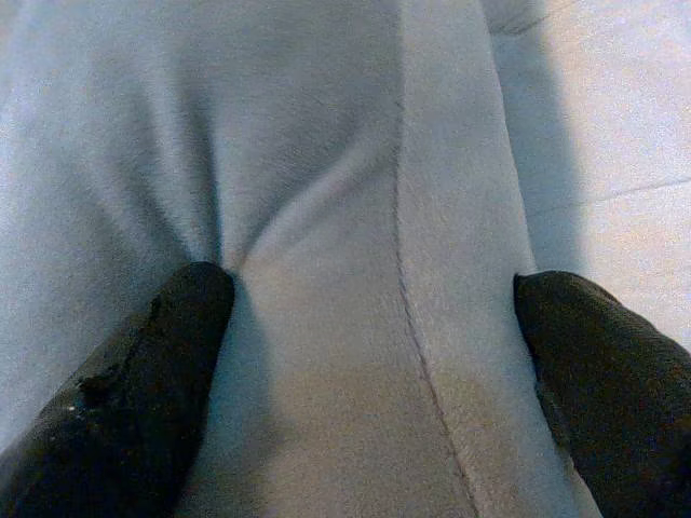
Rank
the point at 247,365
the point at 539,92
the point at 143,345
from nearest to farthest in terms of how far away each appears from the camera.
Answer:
the point at 143,345 < the point at 247,365 < the point at 539,92

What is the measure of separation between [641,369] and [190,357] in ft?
0.245

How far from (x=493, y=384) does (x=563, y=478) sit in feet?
0.063

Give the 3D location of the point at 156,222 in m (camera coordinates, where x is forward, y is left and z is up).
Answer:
(0.100, 0.043, 0.008)

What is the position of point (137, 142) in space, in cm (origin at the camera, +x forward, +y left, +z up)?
(9.8, 4.6, 2.6)

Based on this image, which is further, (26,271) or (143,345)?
(26,271)

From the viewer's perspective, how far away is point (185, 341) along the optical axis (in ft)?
0.262

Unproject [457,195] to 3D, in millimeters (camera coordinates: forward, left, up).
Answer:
(96, -25, 14)

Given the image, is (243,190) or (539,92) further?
(539,92)

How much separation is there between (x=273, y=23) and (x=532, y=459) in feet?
0.336

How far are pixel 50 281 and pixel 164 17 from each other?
6.3 centimetres

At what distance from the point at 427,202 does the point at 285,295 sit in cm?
3.6

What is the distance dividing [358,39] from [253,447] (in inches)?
3.45

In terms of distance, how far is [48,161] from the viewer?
0.324 feet

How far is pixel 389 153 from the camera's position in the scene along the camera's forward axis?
0.306 ft

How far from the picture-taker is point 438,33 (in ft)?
0.335

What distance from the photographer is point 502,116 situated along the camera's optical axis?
112 mm

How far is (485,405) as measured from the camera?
79mm

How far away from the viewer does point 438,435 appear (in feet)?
0.251

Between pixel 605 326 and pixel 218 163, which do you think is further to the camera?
pixel 218 163

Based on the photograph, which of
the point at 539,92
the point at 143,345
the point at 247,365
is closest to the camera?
the point at 143,345

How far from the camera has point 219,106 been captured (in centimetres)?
9.8

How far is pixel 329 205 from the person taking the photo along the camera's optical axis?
0.315 ft
